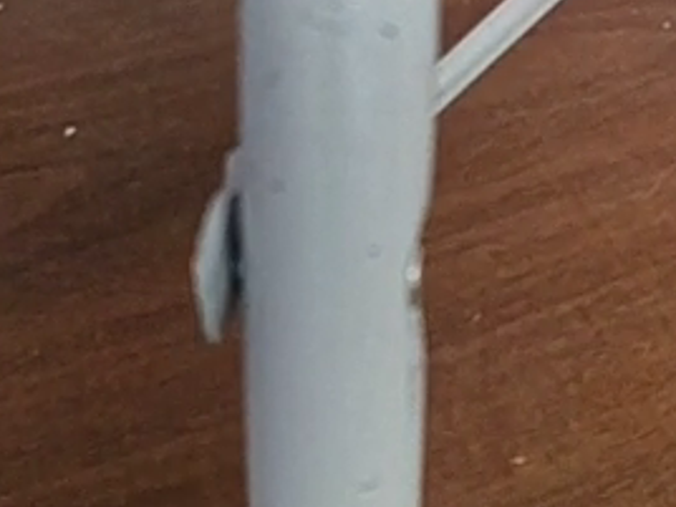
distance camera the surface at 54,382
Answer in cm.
19.9
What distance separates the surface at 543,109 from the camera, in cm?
25.7
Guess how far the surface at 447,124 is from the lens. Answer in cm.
25.3
